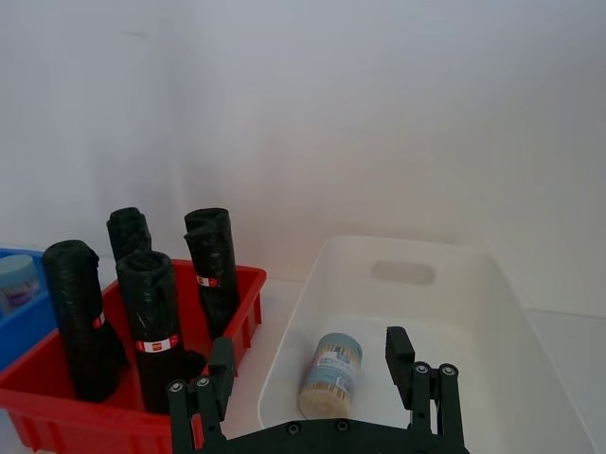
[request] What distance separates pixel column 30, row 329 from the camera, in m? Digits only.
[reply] 0.406
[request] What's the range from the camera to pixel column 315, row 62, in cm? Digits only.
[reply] 45.4
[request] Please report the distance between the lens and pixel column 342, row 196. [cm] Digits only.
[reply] 51.4
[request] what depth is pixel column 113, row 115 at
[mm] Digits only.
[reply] 542
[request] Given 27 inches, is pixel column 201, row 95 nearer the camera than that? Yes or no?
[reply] Yes
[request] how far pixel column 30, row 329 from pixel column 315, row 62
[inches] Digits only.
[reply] 17.6
